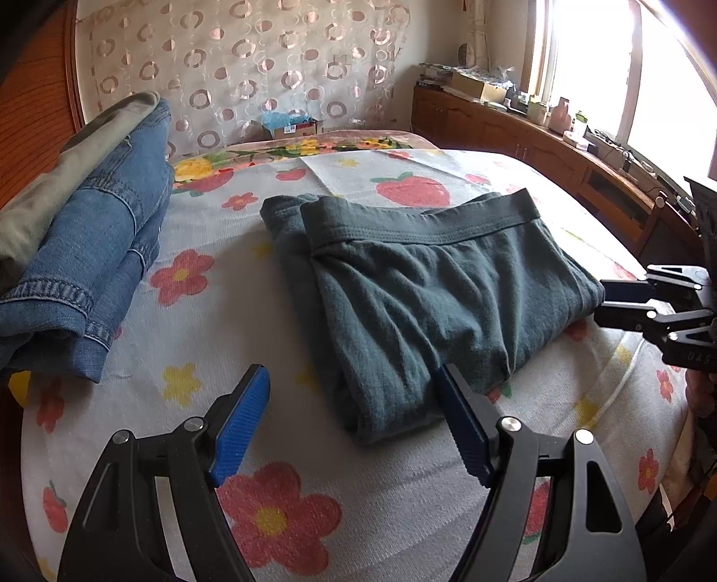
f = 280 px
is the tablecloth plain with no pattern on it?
no, it's printed with flowers and strawberries.
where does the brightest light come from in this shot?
the window at the upper right
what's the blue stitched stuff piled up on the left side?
it looks like folded denim, probably a pair of jeans.
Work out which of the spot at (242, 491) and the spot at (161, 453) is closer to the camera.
spot at (161, 453)
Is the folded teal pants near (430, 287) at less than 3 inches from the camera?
No
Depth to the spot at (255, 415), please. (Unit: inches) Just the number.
3.9
